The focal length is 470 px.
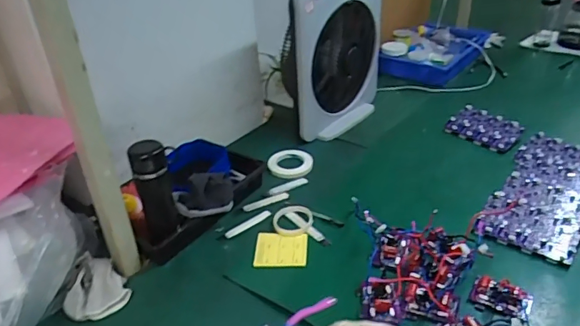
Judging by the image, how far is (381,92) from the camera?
1645 mm

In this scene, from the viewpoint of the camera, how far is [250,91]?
1.527m

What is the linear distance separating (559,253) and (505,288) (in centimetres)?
18.9

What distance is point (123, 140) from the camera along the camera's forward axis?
1.122m

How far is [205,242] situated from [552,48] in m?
1.710

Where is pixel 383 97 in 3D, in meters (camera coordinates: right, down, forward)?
(0.322, -0.225, 1.617)

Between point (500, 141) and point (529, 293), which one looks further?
point (500, 141)

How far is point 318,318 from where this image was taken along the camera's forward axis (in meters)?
0.839

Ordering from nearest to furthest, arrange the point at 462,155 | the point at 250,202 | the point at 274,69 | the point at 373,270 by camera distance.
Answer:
1. the point at 373,270
2. the point at 250,202
3. the point at 462,155
4. the point at 274,69

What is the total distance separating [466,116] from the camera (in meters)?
1.399

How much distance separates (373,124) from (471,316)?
768 mm

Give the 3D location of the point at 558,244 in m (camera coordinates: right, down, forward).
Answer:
(0.547, 0.167, 0.956)

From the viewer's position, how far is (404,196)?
4.148 ft

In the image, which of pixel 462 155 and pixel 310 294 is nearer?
pixel 310 294

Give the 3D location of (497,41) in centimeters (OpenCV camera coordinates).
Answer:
(89.5, -52.5, 202.2)

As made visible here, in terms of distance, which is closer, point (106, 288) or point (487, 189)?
point (106, 288)

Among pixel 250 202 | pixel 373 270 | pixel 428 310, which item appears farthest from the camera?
pixel 250 202

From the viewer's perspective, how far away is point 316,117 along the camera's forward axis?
1420 millimetres

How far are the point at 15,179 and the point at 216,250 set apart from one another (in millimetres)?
421

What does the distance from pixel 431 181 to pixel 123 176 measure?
2.619ft

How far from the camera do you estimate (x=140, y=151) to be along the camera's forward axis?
2.974 ft

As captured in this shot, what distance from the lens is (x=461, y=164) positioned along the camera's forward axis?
4.160 feet

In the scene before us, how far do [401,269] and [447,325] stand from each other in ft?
0.471
